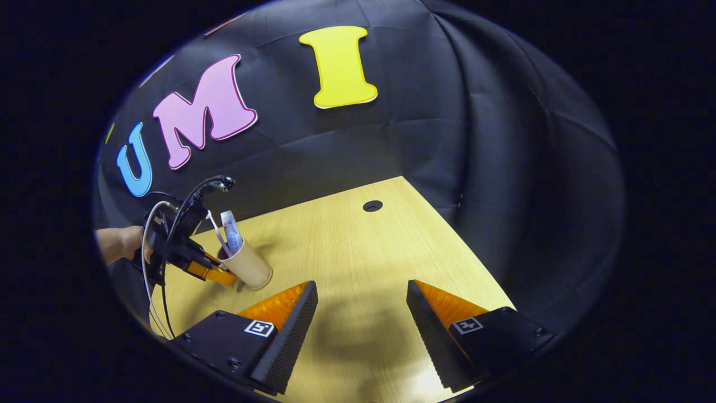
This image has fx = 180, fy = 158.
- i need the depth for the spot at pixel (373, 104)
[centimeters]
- 41.8 cm
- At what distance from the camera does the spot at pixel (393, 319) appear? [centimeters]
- 20.9 cm
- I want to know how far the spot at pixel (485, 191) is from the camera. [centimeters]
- 45.2 cm
